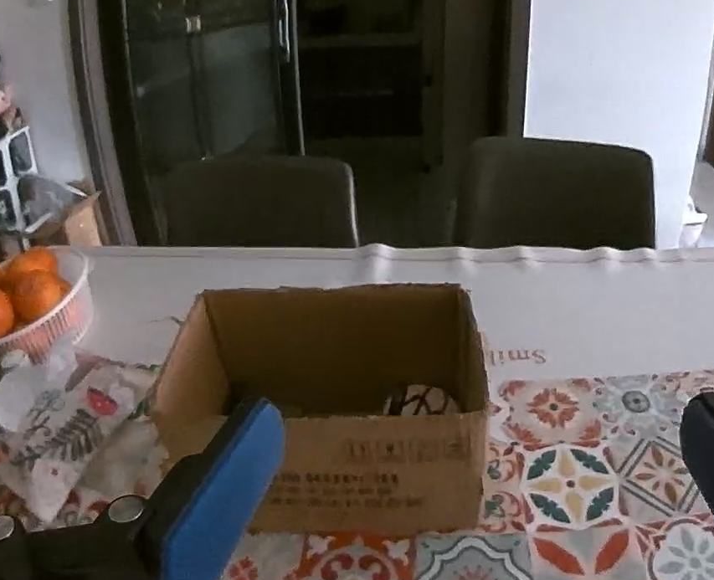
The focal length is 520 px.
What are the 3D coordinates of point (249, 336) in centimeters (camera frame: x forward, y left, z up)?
(46.8, 10.0, -4.2)

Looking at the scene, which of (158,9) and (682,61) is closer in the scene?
(682,61)

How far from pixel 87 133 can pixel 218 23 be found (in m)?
0.649

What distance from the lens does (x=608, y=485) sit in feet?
1.310

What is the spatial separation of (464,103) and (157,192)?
121.4 cm

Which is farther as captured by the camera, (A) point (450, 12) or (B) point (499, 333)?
(A) point (450, 12)

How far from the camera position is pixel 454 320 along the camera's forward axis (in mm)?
441

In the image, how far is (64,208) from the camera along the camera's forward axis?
169.7 cm

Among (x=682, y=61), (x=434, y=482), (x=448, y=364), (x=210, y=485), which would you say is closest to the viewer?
(x=210, y=485)

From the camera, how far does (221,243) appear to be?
2.926ft

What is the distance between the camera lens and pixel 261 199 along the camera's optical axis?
867 mm

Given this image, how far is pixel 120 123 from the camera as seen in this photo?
1.751 metres

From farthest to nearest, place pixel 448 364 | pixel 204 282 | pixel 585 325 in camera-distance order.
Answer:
pixel 204 282 > pixel 585 325 > pixel 448 364

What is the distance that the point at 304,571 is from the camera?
1.229ft

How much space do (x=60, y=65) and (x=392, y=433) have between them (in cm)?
192.4

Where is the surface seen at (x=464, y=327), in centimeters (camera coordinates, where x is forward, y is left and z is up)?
(41.3, -8.7, -3.1)

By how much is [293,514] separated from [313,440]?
0.104m

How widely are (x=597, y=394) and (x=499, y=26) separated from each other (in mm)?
1379

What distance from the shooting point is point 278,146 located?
173.4 cm

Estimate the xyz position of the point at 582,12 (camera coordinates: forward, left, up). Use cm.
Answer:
(121.9, -61.0, 79.9)

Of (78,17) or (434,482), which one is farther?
(78,17)

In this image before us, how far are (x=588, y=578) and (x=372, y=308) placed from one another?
28.7 centimetres

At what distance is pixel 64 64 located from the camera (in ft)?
5.128
